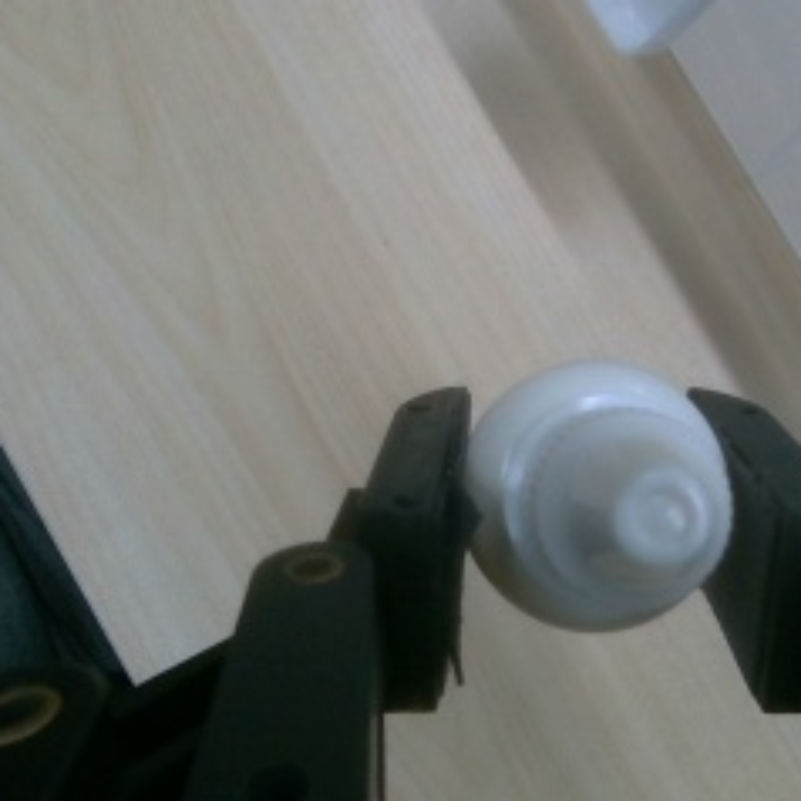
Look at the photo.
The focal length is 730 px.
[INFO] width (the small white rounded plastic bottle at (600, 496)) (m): 0.028
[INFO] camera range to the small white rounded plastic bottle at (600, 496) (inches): 2.9
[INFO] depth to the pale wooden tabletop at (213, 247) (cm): 19.6
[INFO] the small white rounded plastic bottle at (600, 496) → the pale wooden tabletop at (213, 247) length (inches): 6.2
